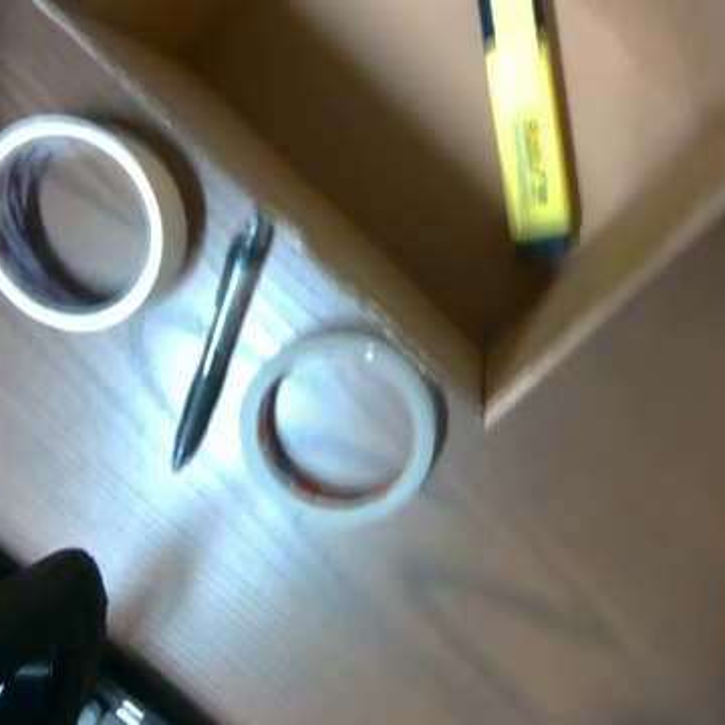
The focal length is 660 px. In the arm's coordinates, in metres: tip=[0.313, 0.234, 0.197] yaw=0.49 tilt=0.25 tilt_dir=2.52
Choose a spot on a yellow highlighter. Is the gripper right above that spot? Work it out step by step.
Yellow highlighter: at (520, 57)
Spot straight below the gripper: (458, 383)
Error right in the image ~ 0.019 m
Error up in the image ~ 0.116 m
Image right, in the arm's axes = (cos(yaw), sin(yaw)) = (cos(0.49), sin(0.49)) = (0.882, 0.471)
Image up, in the arm's axes = (-sin(yaw), cos(yaw)) = (-0.471, 0.882)
Move = error right * image right + error up * image up = 0.019 * (0.882, 0.471) + 0.116 * (-0.471, 0.882) = (-0.038, 0.111) m
New position = tip + move = (0.313, 0.234) + (-0.038, 0.111) = (0.275, 0.345) m
Distance to move = sqrt((-0.038)**2 + 0.111**2) = 0.117 m
Lined up (within 0.02 m)? 0.117 >= 0.02, so no
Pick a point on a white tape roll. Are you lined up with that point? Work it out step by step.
White tape roll: at (67, 309)
Spot straight below the gripper: (458, 383)
Error right in the image ~ -0.185 m
Error up in the image ~ 0.014 m
Image right, in the arm's axes = (cos(yaw), sin(yaw)) = (cos(0.49), sin(0.49)) = (0.882, 0.471)
Image up, in the arm's axes = (-sin(yaw), cos(yaw)) = (-0.471, 0.882)
Move = error right * image right + error up * image up = -0.185 * (0.882, 0.471) + 0.014 * (-0.471, 0.882) = (-0.170, -0.075) m
New position = tip + move = (0.313, 0.234) + (-0.170, -0.075) = (0.143, 0.159) m
Distance to move = sqrt((-0.170)**2 + (-0.075)**2) = 0.186 m
Lined up (within 0.02 m)? 0.186 >= 0.02, so no
